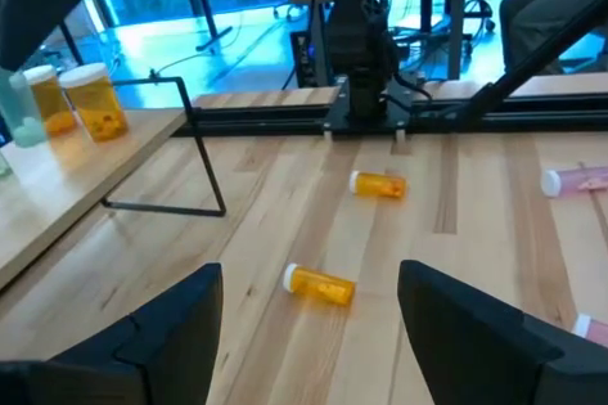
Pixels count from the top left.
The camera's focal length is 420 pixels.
**Question:** If the image were displayed upside down on a monitor, which of the white cap located at (82, 75) or the pink pill bottle located at (563, 183) would a viewer see further down the screen?
1. the pink pill bottle 2. the white cap
**Answer:** 2.

**Question:** If you widened the canvas to add room next to the white cap located at (82, 75) on the side away from the pink pill bottle located at (563, 183), which edge would you extend, left or right?
1. left 2. right
**Answer:** 1.

**Question:** Counting the pink pill bottle located at (563, 183) and the white cap located at (82, 75), how many lie further left in the image than the white cap located at (82, 75): none or one?
1. none 2. one
**Answer:** 1.

